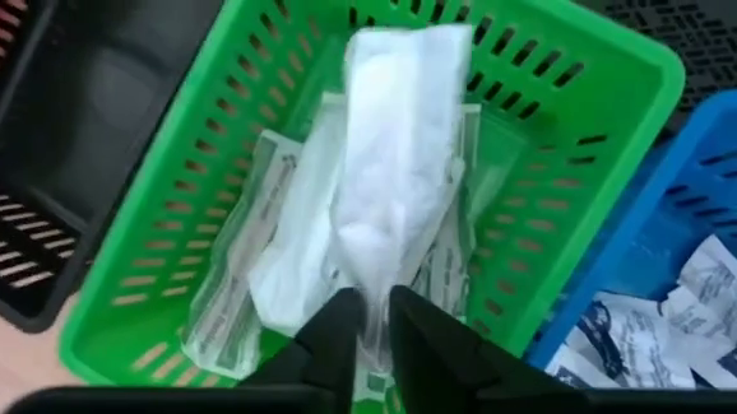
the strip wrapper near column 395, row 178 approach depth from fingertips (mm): 12
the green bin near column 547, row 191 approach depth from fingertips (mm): 28
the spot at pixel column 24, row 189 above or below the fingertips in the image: above
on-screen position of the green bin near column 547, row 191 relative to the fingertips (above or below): above
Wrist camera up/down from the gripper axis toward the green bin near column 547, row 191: up
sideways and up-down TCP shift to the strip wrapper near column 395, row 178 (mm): 7 right / 30 up
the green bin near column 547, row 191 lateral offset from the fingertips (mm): 56 right
